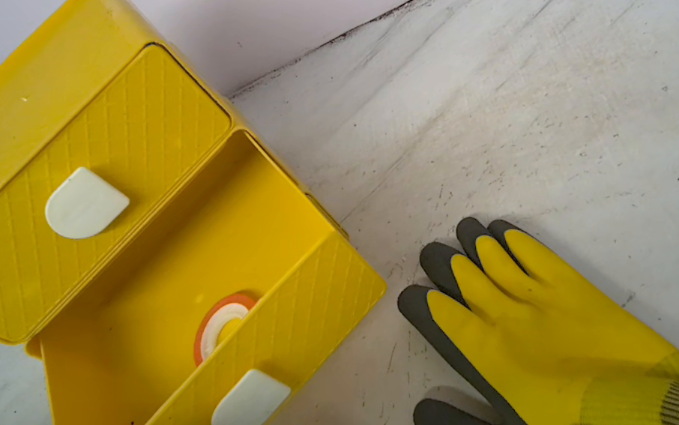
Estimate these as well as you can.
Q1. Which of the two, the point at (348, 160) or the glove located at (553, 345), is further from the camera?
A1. The point at (348, 160).

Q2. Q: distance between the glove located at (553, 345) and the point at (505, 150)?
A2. ~16cm.

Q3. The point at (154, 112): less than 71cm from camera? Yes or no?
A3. Yes.

